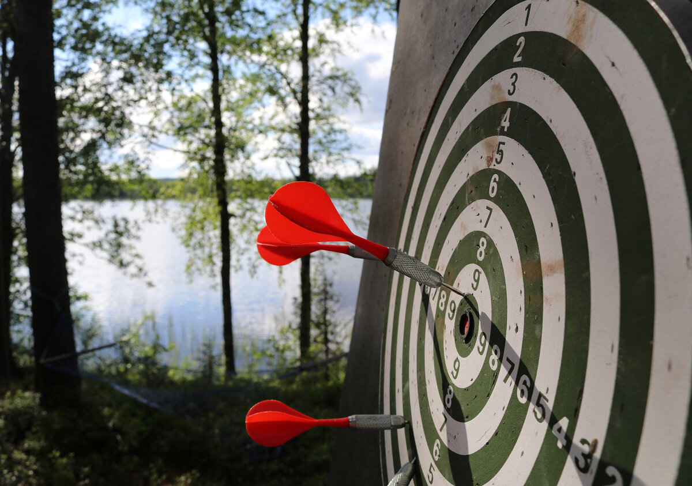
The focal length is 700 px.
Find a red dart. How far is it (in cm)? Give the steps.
Position in the image: (332, 225)
Opposite edges: (270, 197), (462, 294)
Span in pixels = √((462 - 270)² + (294 - 197)²) = 215 px
True span ≈ 10.7 cm
Depth = focal length × true span / span in pixels = 700 × 10.7 / 215 = 34.8 cm
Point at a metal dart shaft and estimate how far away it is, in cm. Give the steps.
Position in the image: (415, 269)
Opposite edges: (387, 255), (463, 295)
Span in pixels = √((463 - 387)² + (295 - 255)²) = 86 px
True span ≈ 4.2 cm
Depth = focal length × true span / span in pixels = 700 × 4.2 / 86 = 34.2 cm
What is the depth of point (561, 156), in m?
0.29
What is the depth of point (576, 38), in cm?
28.4
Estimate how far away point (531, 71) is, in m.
0.31
